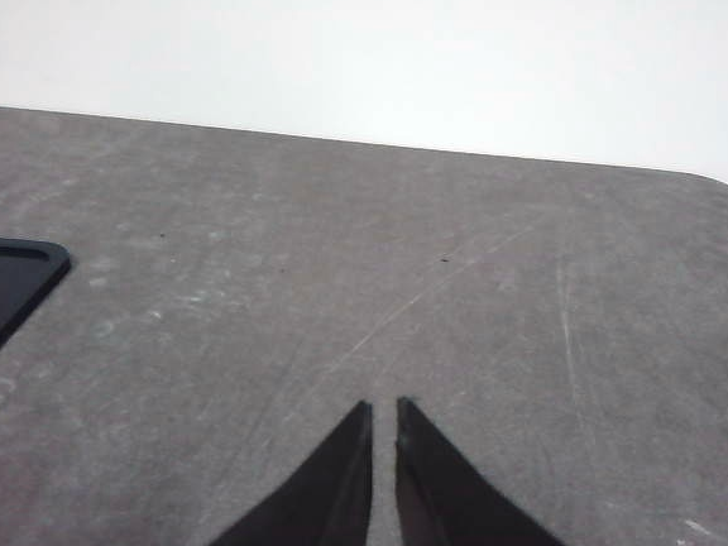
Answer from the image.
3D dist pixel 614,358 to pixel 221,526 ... 0.261 metres.
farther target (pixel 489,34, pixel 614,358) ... Pixel 489,34.
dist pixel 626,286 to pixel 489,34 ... 0.340 metres.
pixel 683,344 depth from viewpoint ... 0.387 metres.
